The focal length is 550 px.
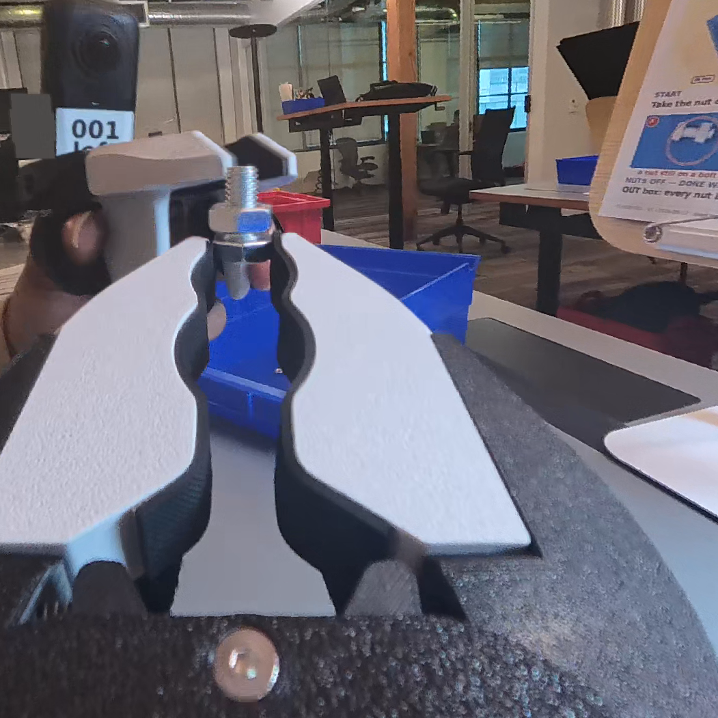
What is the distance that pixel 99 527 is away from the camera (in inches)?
2.49

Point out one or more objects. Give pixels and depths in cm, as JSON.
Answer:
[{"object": "bolt", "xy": [241, 247], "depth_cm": 11.8}]

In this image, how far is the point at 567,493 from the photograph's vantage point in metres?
0.08

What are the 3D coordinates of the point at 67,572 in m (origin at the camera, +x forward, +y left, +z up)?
(0.061, 0.034, -0.024)

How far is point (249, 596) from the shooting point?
12.31 inches

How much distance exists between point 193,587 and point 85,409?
27.2 cm

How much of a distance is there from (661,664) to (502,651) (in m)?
0.02

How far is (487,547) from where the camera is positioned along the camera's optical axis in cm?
7.1

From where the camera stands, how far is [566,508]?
77mm

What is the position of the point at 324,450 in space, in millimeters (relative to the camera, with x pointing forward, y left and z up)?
(78, 6, -12)

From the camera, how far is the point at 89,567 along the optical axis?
0.06m

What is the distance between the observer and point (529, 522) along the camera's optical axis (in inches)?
2.95

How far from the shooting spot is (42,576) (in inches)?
2.30
